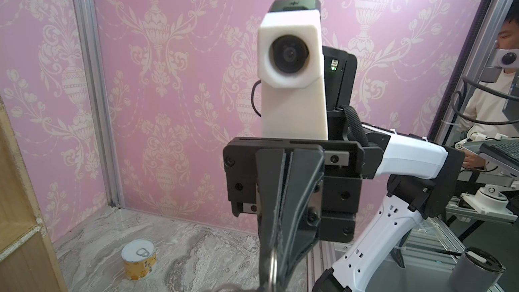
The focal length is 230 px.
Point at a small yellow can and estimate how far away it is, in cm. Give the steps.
Pixel: (139, 251)
Edge pixels: (136, 240), (143, 277)
Size in the image = sqrt((143 - 136)**2 + (277 - 240)**2) = 38 px
Physical size ~ 9.1 cm
Depth = focal length * physical size / size in the image = 230 * 9.1 / 38 = 55.1 cm
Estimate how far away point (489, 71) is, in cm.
53.5
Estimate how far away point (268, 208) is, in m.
0.118
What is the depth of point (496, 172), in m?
0.633
